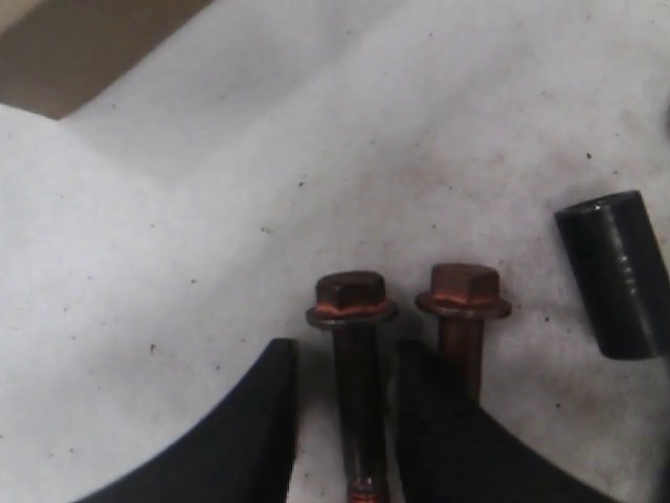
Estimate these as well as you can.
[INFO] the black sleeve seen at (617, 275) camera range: 10.7 centimetres
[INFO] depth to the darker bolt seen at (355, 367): 11.1 centimetres
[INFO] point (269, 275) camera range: 12.2 centimetres
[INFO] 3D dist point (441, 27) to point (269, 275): 7.1 centimetres
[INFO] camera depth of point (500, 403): 12.2 centimetres
